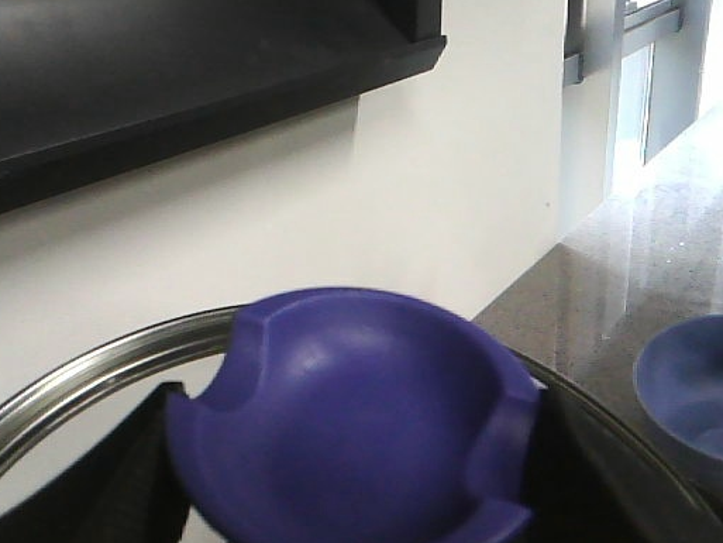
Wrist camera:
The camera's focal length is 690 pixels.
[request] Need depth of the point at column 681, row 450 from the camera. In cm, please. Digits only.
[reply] 46.4
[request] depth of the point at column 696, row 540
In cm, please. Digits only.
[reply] 7.3
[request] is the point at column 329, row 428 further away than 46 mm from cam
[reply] yes
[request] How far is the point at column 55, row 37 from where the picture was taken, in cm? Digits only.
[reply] 29.0
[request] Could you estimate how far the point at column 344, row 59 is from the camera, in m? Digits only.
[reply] 0.403
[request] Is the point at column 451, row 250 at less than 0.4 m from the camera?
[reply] no
